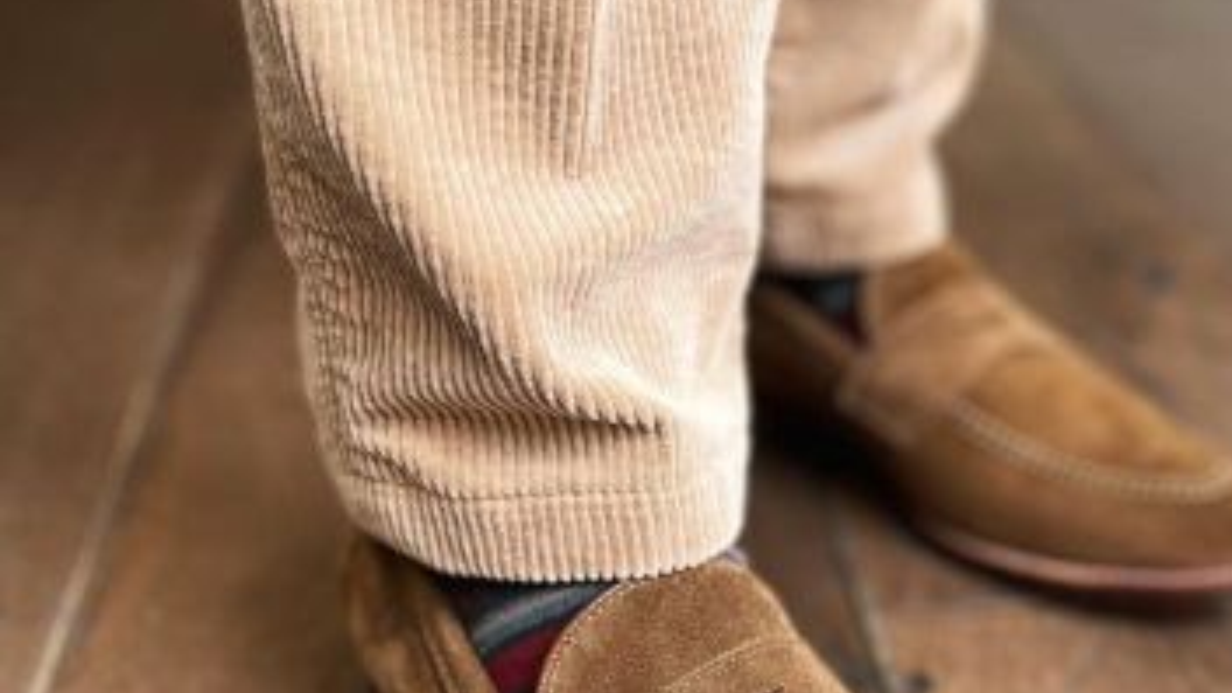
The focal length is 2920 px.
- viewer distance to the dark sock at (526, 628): 30 inches
